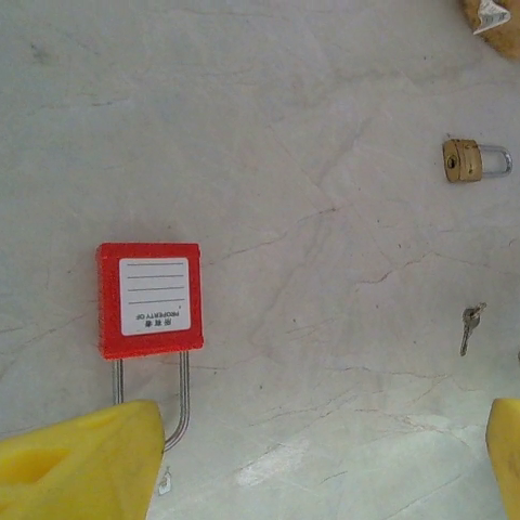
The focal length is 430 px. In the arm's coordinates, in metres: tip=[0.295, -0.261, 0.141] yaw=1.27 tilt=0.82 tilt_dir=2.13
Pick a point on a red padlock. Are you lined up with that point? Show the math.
Red padlock: at (148, 300)
Going straight down, the gripper lands at: (169, 369)
Offset right in the picture ≈ -0.015 m
Offset up in the picture ≈ 0.030 m
Picture right, in the arm's axes = (cos(yaw), sin(yaw)) = (cos(1.27), sin(1.27)) = (0.296, 0.955)
Picture up, in the arm's axes = (-sin(yaw), cos(yaw)) = (-0.955, 0.296)
Move = offset right × picture right + offset up × picture up = -0.015 × (0.296, 0.955) + 0.030 × (-0.955, 0.296) = (-0.033, -0.005) m
New position = tip + move = (0.295, -0.261) + (-0.033, -0.005) = (0.262, -0.266) m
Length of the move = √((-0.033)² + (-0.005)²) = 0.033 m
Lined up (within 0.02 m)? 0.033 ≥ 0.02, so no
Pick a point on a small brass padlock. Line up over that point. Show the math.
Small brass padlock: at (473, 160)
Going straight down, the gripper lands at: (169, 369)
Offset right in the picture ≈ 0.198 m
Offset up in the picture ≈ 0.132 m
Picture right, in the arm's axes = (cos(yaw), sin(yaw)) = (cos(1.27), sin(1.27)) = (0.296, 0.955)
Picture up, in the arm's axes = (-sin(yaw), cos(yaw)) = (-0.955, 0.296)
Move = offset right × picture right + offset up × picture up = 0.198 × (0.296, 0.955) + 0.132 × (-0.955, 0.296) = (-0.067, 0.228) m
New position = tip + move = (0.295, -0.261) + (-0.067, 0.228) = (0.228, -0.033) m
Length of the move = √((-0.067)² + 0.228²) = 0.238 m
Lined up before the move (within 0.02 m)? 0.238 ≥ 0.02, so no
